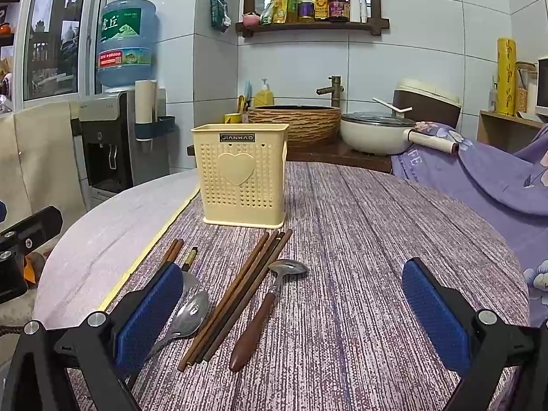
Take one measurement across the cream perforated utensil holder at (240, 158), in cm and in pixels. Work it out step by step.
Real size ≈ 13.4 cm
Edge pixels: (198, 173), (284, 176)
Size in the image = √((284 − 198)² + (176 − 173)²) = 86 px
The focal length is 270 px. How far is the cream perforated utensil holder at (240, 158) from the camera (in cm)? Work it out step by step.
Depth = focal length × real size ÷ size in the image = 270 × 13.4 ÷ 86 = 42.1 cm
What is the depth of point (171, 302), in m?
0.092
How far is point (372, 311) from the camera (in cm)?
25.0
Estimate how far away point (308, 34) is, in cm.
123.5
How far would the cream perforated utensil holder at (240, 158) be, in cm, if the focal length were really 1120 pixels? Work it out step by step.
Depth = focal length × real size ÷ size in the image = 1120 × 13.4 ÷ 86 = 174.5 cm
